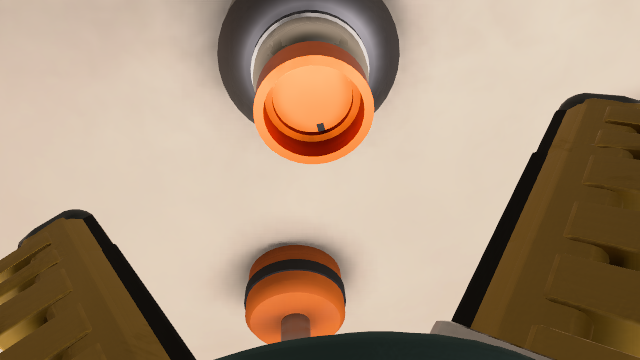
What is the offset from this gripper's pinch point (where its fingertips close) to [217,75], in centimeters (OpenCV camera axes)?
(-7.4, -8.0, 20.6)

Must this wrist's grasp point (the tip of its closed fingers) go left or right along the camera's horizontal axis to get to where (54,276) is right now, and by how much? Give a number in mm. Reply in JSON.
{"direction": "left", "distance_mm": 54}

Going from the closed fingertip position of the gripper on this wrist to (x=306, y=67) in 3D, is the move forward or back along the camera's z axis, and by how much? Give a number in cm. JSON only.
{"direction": "forward", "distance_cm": 12.2}

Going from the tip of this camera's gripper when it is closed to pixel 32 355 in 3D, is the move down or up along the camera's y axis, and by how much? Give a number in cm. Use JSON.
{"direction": "down", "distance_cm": 2.3}

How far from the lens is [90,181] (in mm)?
371

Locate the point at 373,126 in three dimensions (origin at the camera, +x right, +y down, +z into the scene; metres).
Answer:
(0.042, -0.042, 0.355)

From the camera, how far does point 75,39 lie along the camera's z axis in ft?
0.999

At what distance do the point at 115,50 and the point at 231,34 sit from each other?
0.095 meters

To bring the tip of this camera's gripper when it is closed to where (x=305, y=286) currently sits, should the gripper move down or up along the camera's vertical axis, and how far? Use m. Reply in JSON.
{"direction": "down", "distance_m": 0.084}

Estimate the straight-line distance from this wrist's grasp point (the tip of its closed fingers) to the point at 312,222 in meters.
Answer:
0.293

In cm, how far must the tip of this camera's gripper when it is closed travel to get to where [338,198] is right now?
27.7

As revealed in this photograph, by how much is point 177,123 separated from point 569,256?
1.044 ft

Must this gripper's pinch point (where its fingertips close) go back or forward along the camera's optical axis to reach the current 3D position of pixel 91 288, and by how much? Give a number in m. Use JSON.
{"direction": "back", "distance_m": 0.032}

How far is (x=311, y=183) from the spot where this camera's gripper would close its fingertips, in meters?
0.266

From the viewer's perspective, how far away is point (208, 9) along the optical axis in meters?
0.298

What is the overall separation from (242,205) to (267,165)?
47 mm

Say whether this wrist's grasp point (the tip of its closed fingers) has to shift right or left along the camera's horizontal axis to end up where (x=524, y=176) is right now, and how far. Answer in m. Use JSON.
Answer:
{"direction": "right", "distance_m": 0.038}

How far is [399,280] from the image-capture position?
0.460 meters

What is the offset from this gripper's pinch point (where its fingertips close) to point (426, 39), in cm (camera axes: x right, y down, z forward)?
(7.3, -10.4, 19.9)

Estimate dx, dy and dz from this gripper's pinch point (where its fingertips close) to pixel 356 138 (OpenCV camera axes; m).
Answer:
(0.018, -0.028, 0.125)
